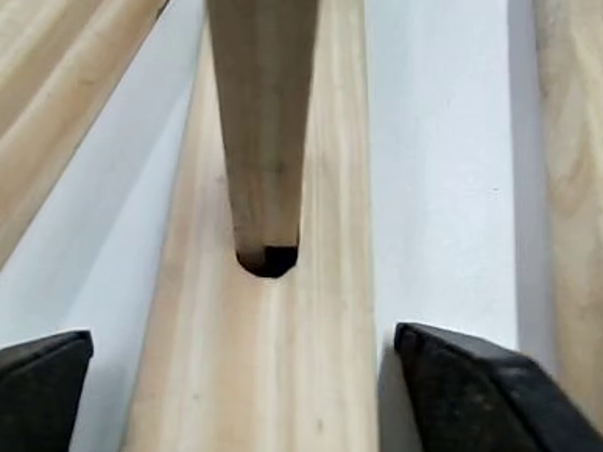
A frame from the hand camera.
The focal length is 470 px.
| the crossbar seen at (260, 33) distance from viewpoint | 53 mm. |
| point (122, 109) distance from viewpoint | 146 mm. |
| point (394, 197) distance from viewpoint | 131 mm. |
| point (398, 141) distance from viewpoint | 143 mm. |
| point (70, 438) distance from viewpoint | 84 mm. |
| point (536, 47) distance from viewpoint | 159 mm. |
| range to point (144, 354) | 81 mm. |
